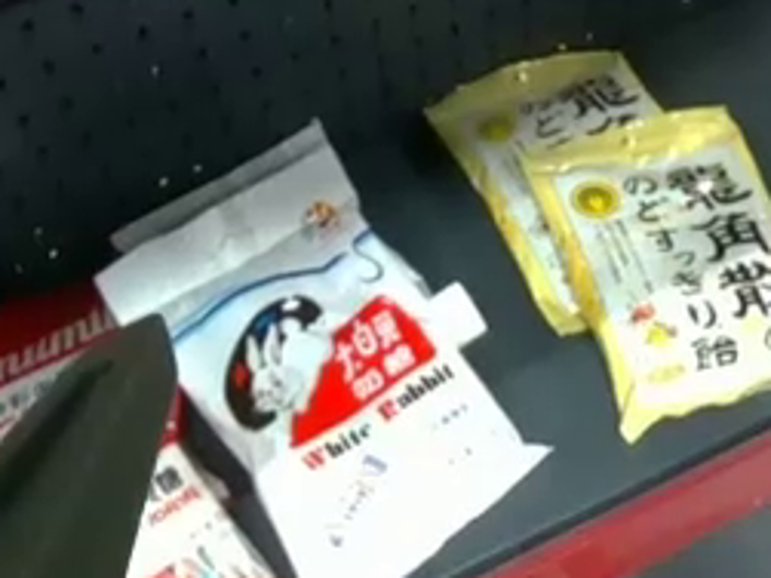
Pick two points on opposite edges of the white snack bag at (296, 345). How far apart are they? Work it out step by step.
Physical span ≈ 20.9 cm
Endpoints: (202, 213), (437, 543)
Apparent span = √((437 − 202)² + (543 − 213)²) = 405 px
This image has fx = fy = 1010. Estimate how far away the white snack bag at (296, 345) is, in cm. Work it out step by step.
Depth = focal length × physical span / apparent span = 1010 × 20.9 / 405 = 52.1 cm
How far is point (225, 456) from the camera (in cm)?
49.4
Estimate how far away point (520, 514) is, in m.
0.502
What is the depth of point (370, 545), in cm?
48.4
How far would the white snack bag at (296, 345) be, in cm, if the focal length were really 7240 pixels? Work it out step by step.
Depth = focal length × physical span / apparent span = 7240 × 20.9 / 405 = 373.6 cm
